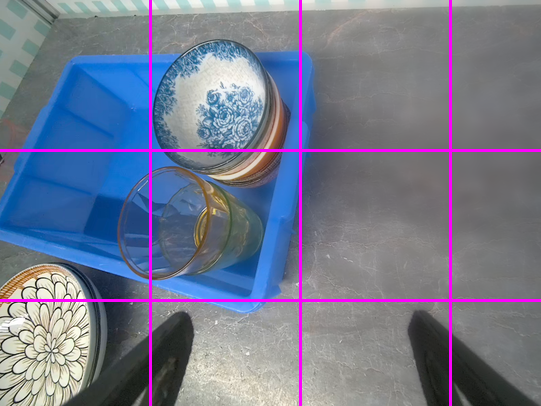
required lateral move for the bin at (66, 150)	left
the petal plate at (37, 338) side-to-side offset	left: 35.9 cm
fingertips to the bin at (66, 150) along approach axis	26.6 cm
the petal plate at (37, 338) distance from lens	31.7 cm
